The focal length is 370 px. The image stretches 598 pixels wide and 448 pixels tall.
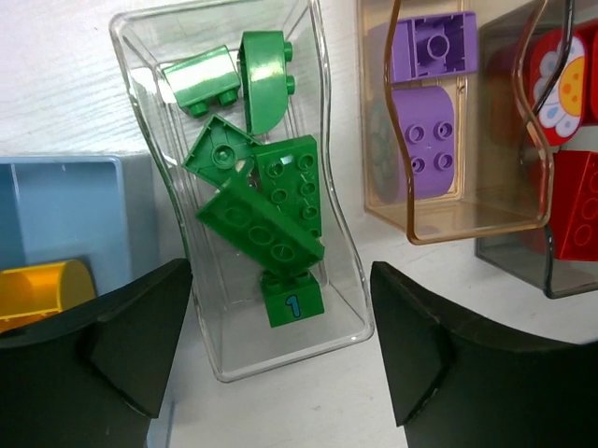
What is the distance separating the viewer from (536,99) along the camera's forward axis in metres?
0.203

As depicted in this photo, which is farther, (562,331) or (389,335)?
(562,331)

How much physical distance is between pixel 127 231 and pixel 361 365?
0.621 ft

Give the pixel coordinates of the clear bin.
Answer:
[341,280]

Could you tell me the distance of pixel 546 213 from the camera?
0.189 m

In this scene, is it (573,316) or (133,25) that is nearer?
(133,25)

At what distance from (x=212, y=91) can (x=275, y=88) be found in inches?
1.17

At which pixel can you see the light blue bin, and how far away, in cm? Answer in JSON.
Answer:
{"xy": [65, 201], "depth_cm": 19.6}

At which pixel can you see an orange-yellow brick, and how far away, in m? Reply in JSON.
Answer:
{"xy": [37, 289], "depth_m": 0.175}

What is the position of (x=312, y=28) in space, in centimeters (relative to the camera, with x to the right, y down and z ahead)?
(1.2, -11.2, 20.6)

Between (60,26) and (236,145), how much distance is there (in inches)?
4.12

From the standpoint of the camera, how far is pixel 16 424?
0.062 meters

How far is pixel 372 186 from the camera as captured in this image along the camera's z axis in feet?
0.751

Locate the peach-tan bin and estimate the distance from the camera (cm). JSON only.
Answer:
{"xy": [467, 219], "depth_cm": 20.4}

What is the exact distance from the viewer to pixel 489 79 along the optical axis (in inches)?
8.46

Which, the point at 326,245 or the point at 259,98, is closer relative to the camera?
the point at 259,98

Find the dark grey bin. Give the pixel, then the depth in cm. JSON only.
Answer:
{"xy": [561, 280], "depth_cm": 21.1}

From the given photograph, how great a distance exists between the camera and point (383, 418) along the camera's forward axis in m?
0.276

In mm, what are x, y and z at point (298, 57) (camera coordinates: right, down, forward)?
(4, -97, 207)

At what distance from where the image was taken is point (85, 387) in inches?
3.04

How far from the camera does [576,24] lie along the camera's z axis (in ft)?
0.671

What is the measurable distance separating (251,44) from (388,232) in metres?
0.141
